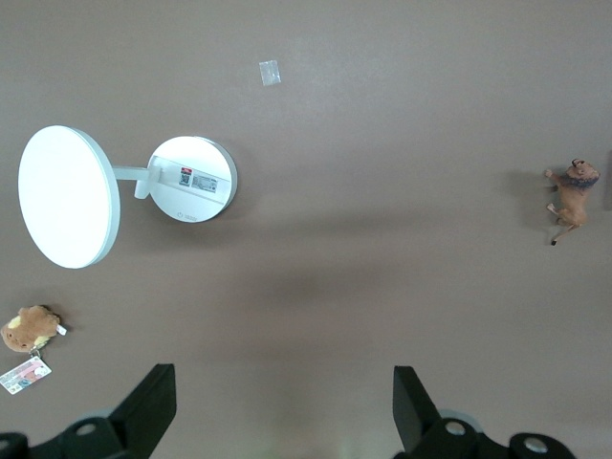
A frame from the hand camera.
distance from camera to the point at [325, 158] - 0.524 metres
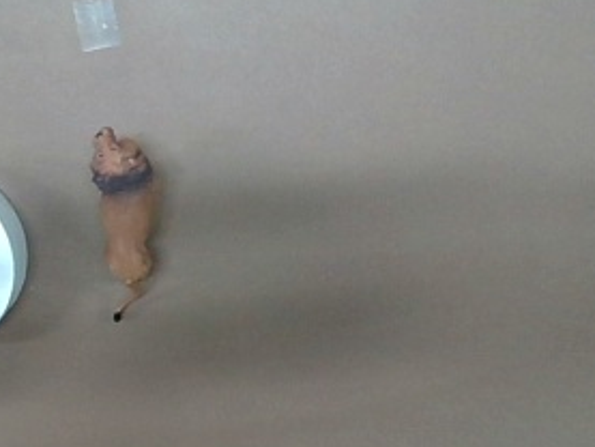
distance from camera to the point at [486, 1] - 0.513 metres
